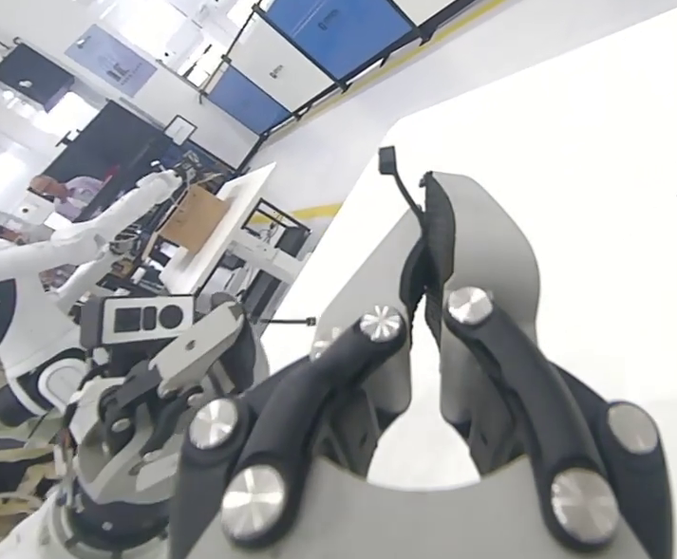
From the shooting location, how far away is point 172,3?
16.071 ft

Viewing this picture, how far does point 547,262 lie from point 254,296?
2.27 m

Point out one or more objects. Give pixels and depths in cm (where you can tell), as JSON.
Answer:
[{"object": "strap", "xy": [291, 322], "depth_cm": 64.6}, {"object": "zip tie", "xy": [403, 185]}]

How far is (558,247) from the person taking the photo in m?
0.31

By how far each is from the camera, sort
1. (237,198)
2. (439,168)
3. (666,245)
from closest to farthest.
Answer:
(666,245), (439,168), (237,198)

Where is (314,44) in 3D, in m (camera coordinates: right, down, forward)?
(-0.185, -2.128, 3.707)

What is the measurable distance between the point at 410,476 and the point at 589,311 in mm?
179

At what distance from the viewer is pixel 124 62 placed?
463.2cm

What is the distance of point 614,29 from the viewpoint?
1.29 m

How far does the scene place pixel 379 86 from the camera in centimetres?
312.7

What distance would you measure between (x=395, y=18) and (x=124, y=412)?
340.5 centimetres

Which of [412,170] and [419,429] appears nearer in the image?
[419,429]

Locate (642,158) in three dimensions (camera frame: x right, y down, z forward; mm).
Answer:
(233, -91, 277)

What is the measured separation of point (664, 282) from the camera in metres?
0.23

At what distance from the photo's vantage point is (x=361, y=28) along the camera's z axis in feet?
10.62

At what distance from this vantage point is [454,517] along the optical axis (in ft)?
0.19

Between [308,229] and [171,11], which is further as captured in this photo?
[171,11]

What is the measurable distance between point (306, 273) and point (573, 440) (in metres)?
0.66
